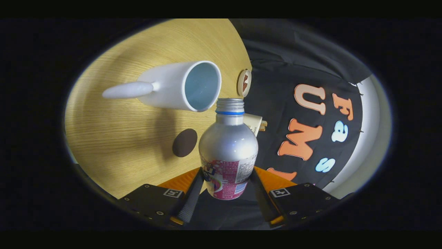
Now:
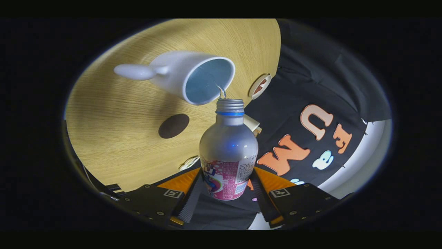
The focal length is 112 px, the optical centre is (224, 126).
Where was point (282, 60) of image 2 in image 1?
[251, 53]
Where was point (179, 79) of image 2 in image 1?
[176, 89]
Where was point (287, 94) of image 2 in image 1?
[273, 81]
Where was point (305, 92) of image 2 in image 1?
[288, 73]
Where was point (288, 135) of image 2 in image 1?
[293, 119]
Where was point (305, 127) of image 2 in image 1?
[304, 106]
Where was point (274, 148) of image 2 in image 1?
[287, 136]
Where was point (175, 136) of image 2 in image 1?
[190, 153]
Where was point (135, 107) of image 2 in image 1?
[139, 134]
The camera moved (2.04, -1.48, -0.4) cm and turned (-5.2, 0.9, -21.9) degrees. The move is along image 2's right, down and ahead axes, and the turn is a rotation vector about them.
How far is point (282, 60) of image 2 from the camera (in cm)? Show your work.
Match in image 1: (251, 53)
Lens distortion: too large to triangulate
Depth by eye: about 70.2 cm
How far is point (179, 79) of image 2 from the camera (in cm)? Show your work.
Match in image 1: (176, 89)
Lens distortion: too large to triangulate
Depth by eye: about 10.7 cm
